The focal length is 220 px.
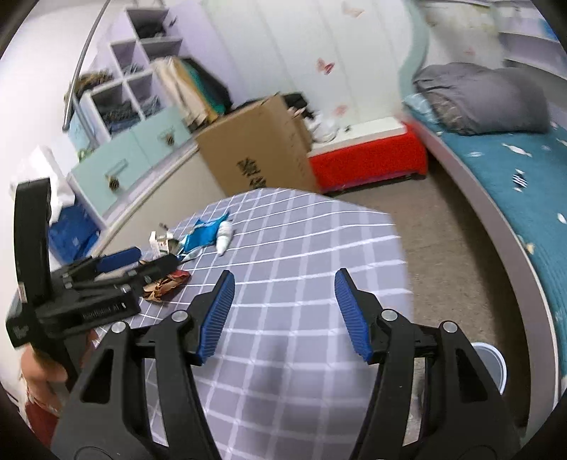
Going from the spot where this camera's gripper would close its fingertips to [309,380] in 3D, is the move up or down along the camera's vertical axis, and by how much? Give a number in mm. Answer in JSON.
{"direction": "down", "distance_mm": 101}

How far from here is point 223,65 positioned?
4.233 feet

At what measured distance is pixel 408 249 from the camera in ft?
3.233

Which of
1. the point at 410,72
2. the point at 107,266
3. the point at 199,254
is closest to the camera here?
the point at 107,266

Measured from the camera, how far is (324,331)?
0.179 meters

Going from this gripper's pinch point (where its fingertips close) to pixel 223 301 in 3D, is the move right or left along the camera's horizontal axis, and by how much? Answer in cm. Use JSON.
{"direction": "left", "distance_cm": 3.0}

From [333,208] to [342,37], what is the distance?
150.4 centimetres

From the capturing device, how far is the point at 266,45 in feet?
3.974

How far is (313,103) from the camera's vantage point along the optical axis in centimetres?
147.2

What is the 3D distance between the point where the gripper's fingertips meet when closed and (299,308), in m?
0.098

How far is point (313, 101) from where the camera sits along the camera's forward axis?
1.455 m

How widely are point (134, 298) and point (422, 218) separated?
131.7cm

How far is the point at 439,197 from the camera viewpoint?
3.705 ft

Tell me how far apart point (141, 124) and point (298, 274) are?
42.68 inches

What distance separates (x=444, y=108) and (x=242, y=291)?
120.7cm

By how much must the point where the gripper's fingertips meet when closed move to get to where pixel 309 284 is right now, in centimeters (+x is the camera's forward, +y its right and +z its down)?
(9.9, 2.5, 3.5)

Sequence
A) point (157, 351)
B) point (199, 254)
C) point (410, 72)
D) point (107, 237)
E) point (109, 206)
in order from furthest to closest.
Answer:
point (410, 72), point (109, 206), point (107, 237), point (199, 254), point (157, 351)

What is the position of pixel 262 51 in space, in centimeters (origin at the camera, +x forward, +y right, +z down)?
(124.8, -16.7, -121.8)

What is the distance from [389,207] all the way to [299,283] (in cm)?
122.0

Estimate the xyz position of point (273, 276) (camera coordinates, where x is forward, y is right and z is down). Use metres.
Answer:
(0.259, -0.015, 0.070)

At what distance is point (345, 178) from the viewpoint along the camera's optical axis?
1436mm

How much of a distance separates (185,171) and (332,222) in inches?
36.91

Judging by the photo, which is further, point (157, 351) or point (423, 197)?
point (423, 197)

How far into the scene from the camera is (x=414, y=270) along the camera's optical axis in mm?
878

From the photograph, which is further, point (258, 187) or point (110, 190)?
point (258, 187)

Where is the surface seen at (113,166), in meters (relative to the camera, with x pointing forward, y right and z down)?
(0.704, -0.739, -0.221)
